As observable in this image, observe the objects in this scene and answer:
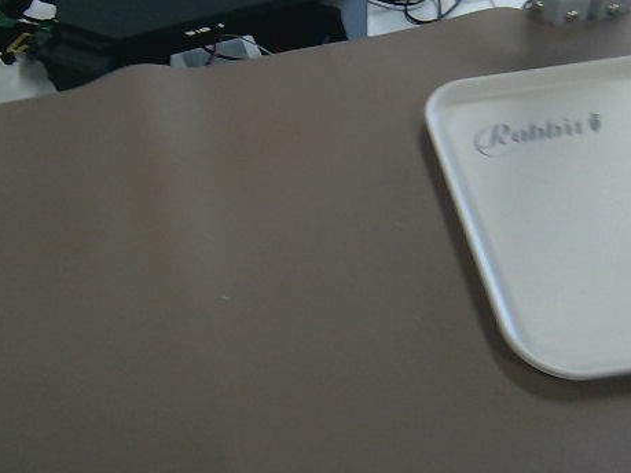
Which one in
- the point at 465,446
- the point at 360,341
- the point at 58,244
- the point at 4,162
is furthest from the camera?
the point at 4,162

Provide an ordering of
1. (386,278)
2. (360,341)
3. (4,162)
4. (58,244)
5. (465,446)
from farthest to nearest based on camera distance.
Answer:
(4,162)
(58,244)
(386,278)
(360,341)
(465,446)

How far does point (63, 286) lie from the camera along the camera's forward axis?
1.255ft

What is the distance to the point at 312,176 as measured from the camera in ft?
1.386

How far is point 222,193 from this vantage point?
1.375ft

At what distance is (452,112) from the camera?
0.450 meters

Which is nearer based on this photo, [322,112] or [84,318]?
[84,318]

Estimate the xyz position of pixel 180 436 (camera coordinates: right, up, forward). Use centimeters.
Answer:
(-6.9, -10.3, 32.5)

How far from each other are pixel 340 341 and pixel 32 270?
0.649 ft

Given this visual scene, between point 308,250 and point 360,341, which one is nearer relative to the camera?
point 360,341

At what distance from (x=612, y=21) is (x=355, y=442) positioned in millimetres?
380

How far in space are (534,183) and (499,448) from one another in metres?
0.173

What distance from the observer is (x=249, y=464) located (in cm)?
31.5

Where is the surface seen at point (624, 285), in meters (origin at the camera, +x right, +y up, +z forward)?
(0.171, -0.027, 0.363)

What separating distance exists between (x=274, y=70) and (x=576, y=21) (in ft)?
0.765

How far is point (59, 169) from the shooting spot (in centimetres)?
44.0

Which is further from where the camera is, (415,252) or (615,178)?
(615,178)

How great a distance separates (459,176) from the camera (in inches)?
16.36

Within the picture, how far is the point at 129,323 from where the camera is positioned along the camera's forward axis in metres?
0.365

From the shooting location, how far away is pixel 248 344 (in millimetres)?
353

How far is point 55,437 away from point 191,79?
28.0 cm

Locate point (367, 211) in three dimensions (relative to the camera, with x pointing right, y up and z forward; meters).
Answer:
(0.033, 0.016, 0.404)

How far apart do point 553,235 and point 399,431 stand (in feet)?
0.500
